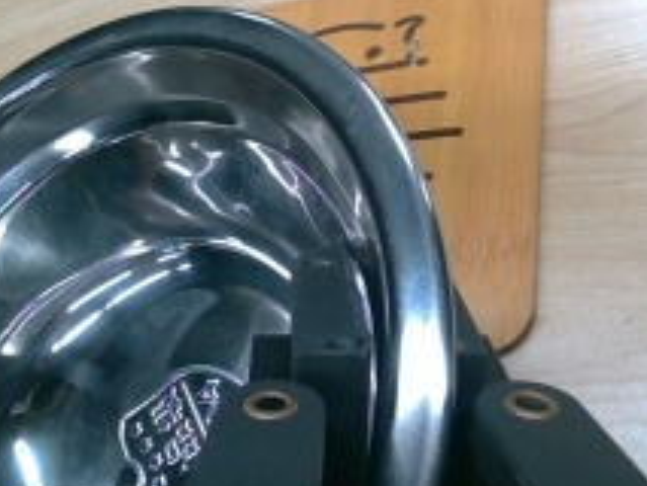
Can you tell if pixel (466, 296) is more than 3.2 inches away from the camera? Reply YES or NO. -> YES
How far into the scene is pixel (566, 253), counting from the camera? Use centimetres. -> Roughly 16.9 centimetres.
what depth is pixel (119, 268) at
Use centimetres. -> It's about 14.9 centimetres away.
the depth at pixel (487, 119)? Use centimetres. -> Somewhere near 19.5 centimetres.
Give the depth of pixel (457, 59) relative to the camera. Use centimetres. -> The depth is 21.1 centimetres.
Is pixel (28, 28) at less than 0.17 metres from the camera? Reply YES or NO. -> NO
